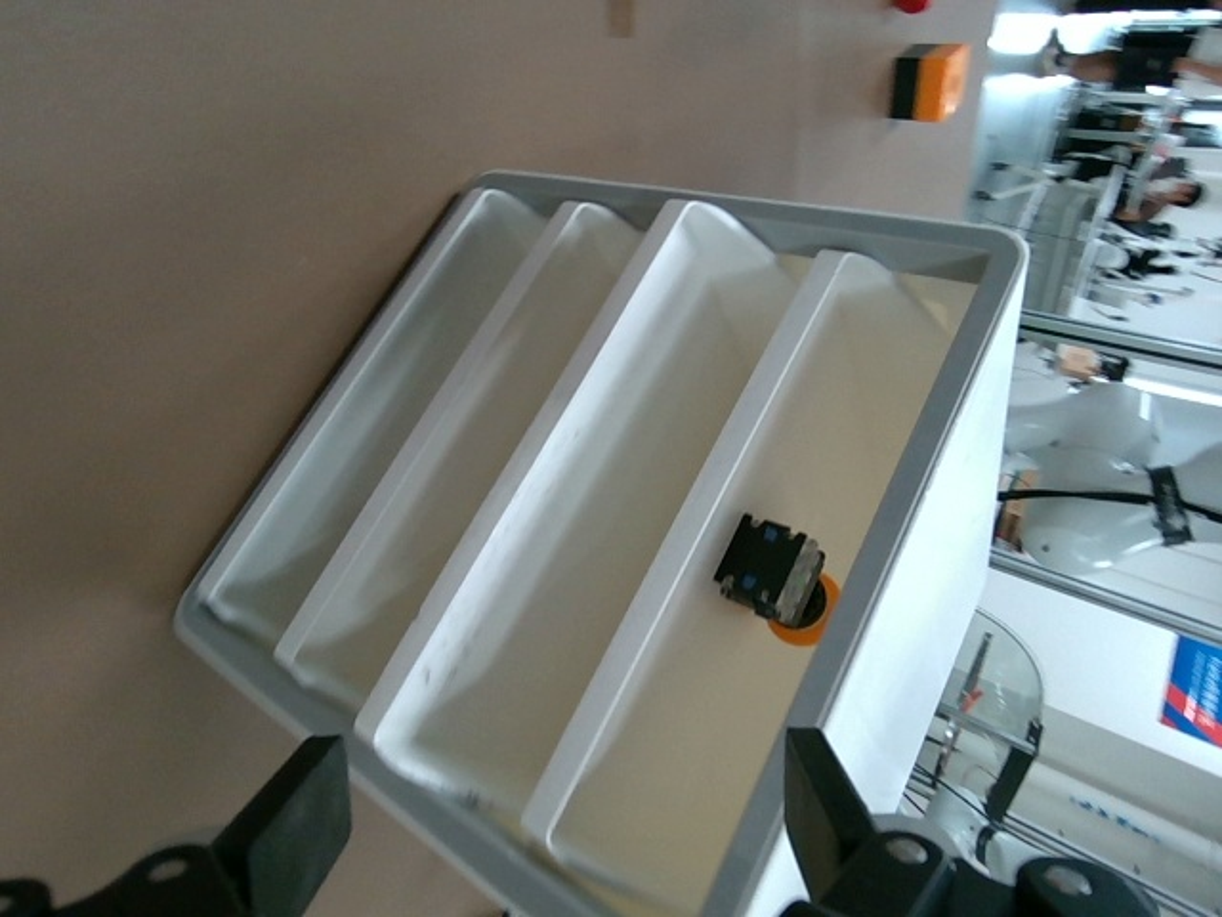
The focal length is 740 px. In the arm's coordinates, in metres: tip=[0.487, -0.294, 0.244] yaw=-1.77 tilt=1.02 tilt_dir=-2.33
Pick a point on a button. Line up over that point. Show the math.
Button: pixel (778, 575)
Going straight down, the gripper lands at: (78, 440)
Error right in the picture ≈ 0.137 m
Error up in the picture ≈ -0.051 m
Picture right, in the arm's axes = (cos(yaw), sin(yaw)) = (cos(-1.77), sin(-1.77)) = (-0.198, -0.980)
Picture up, in the arm's axes = (-sin(yaw), cos(yaw)) = (0.980, -0.198)
Move = error right · picture right + error up · picture up = 0.137 · (-0.198, -0.980) + (-0.051) · (0.980, -0.198) = (-0.077, -0.124) m
Goal = tip + move = (0.487, -0.294) + (-0.077, -0.124) = (0.410, -0.418) m
Distance to move = √((-0.077)² + (-0.124)²) = 0.146 m
Lined up already (within 0.02 m)? 0.146 ≥ 0.02, so no
